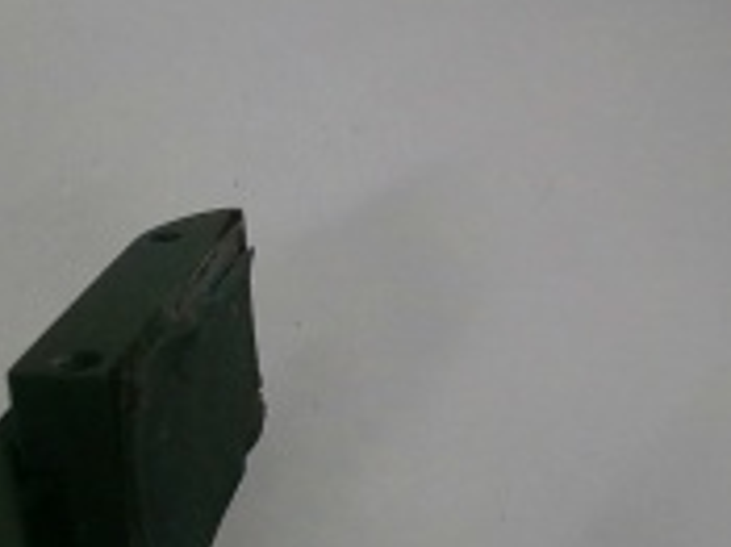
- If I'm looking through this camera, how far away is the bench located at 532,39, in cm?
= 20
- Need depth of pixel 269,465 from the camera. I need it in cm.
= 14
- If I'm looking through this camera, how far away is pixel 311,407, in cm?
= 14
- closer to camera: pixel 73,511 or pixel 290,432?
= pixel 73,511
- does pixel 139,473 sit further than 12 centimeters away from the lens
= no
